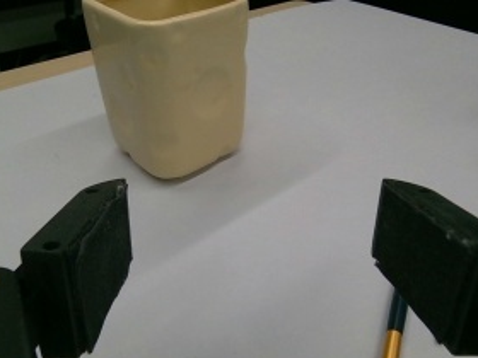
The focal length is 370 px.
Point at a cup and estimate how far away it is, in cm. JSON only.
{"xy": [168, 43], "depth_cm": 19.9}
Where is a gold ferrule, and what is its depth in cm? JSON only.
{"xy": [391, 345], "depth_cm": 17.5}
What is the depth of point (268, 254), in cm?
22.3
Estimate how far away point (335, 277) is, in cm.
21.2
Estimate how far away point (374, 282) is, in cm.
21.0
